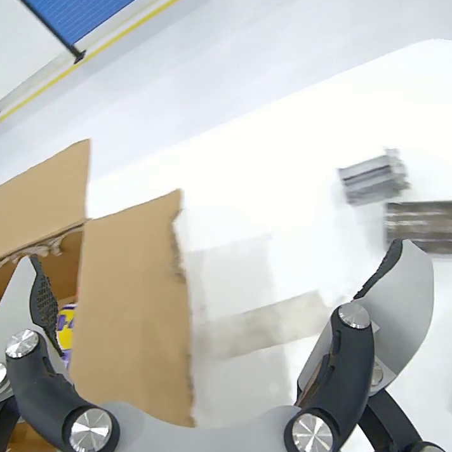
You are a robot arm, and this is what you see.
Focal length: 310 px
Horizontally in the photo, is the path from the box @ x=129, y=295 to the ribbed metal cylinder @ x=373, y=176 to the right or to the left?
Right.

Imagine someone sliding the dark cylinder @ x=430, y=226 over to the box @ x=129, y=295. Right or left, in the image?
Left.

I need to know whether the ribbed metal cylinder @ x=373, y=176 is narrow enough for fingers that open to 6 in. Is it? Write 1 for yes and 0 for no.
1

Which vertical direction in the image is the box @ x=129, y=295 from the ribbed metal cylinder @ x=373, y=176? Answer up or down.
Down.

